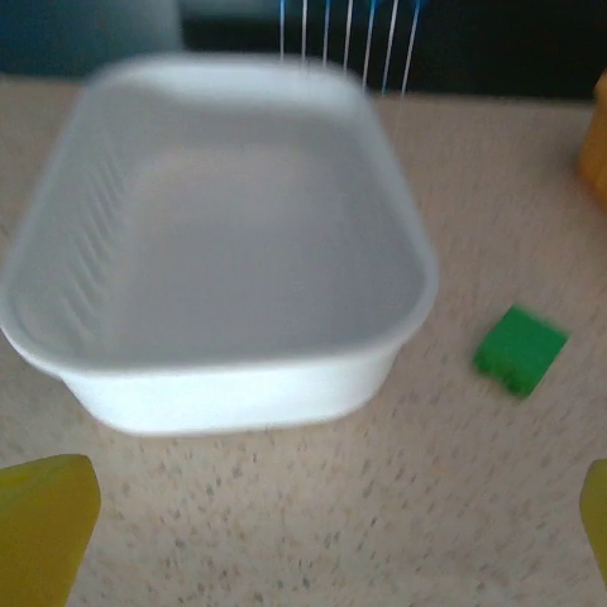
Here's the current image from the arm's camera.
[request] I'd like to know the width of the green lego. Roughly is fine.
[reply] approximately 0.03 m
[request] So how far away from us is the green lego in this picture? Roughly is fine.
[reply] approximately 0.23 m
